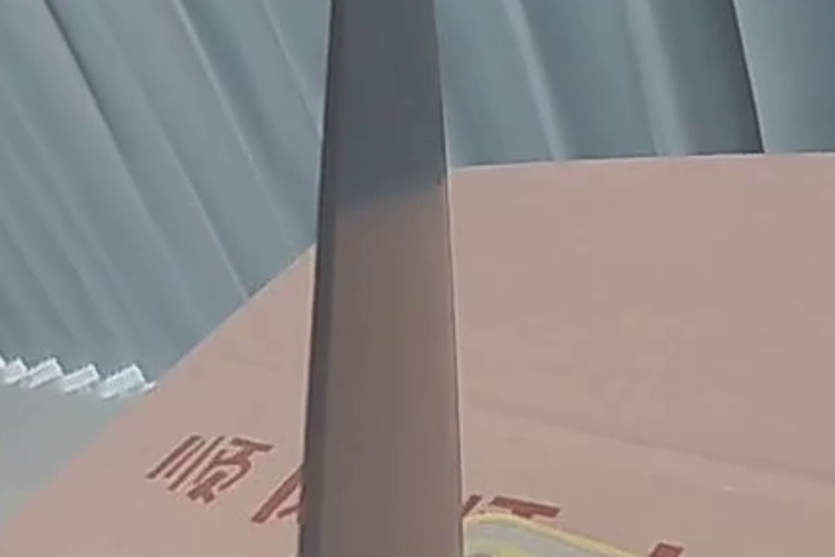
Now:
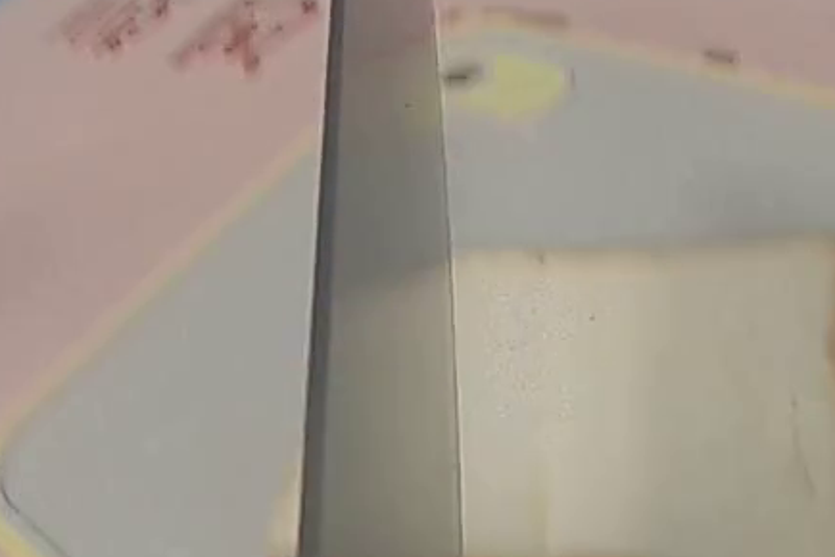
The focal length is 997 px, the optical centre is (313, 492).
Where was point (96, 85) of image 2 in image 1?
[194, 534]
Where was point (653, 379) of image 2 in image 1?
out of view
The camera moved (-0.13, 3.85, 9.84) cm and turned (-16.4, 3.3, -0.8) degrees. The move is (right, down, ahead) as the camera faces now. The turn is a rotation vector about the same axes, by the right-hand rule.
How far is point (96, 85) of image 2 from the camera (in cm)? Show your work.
Match in image 1: (194, 534)
Lens distortion: too large to triangulate
Depth ≈ 35.0 cm
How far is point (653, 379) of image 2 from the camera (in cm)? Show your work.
Match in image 1: out of view, so can't triangulate
Depth ≈ 16.9 cm
